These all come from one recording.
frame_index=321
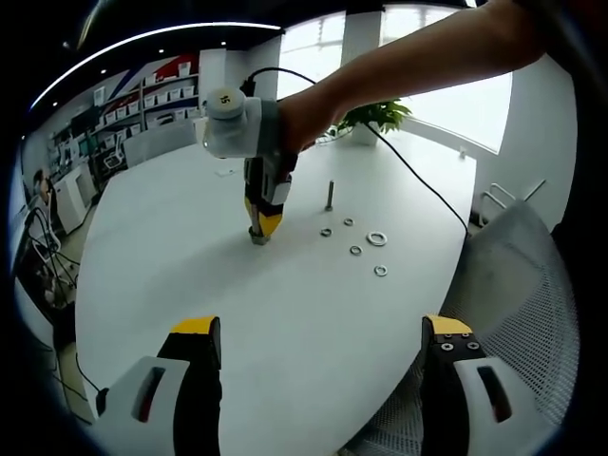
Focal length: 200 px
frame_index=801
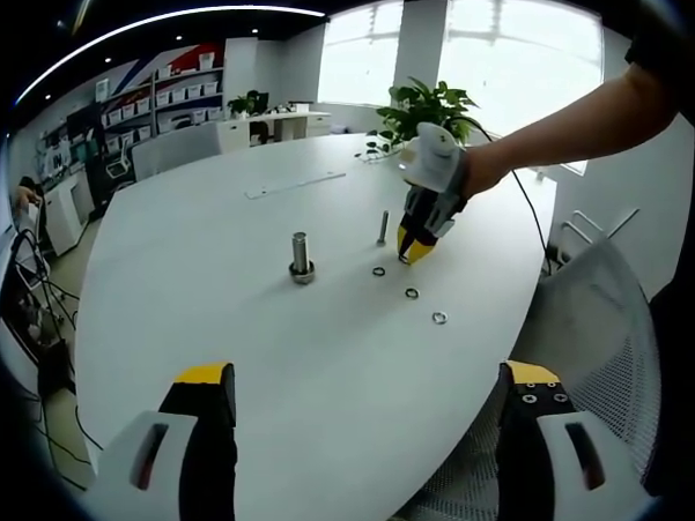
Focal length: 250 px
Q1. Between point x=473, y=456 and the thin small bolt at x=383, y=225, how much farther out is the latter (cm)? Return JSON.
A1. {"answer_cm": 24.4}

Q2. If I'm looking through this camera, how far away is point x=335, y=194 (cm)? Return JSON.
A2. {"answer_cm": 56.1}

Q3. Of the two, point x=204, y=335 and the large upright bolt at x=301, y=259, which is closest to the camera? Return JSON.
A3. {"answer": "point x=204, y=335"}

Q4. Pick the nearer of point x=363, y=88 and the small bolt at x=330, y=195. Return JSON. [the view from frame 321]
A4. {"answer": "point x=363, y=88"}

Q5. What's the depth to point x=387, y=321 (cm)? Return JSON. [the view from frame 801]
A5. {"answer_cm": 27.3}

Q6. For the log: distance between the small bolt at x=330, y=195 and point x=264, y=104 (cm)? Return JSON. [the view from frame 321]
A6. {"answer_cm": 22.5}

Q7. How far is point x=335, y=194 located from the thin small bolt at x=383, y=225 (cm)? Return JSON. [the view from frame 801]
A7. {"answer_cm": 22.2}

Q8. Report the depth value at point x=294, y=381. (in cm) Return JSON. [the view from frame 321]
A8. {"answer_cm": 14.8}

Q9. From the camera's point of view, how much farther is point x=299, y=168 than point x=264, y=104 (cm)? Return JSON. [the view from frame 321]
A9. {"answer_cm": 39.2}

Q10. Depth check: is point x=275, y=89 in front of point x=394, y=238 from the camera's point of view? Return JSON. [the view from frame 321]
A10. {"answer": false}

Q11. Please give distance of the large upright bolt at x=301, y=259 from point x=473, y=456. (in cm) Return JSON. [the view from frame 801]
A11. {"answer_cm": 28.6}

